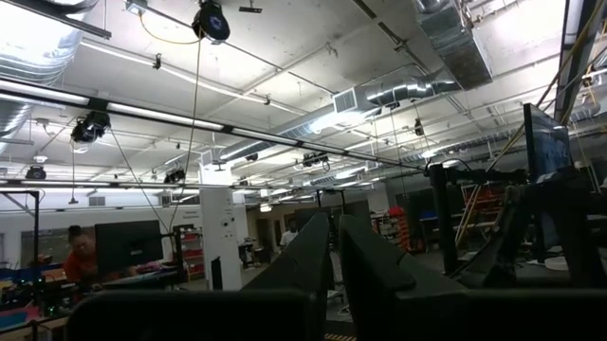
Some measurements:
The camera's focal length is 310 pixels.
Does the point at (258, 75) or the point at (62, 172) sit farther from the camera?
The point at (62, 172)

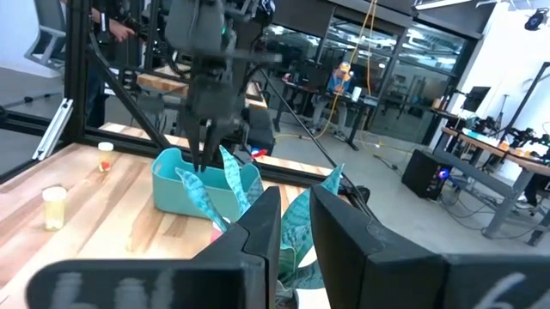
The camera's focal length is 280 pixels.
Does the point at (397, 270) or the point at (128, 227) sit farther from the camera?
The point at (128, 227)

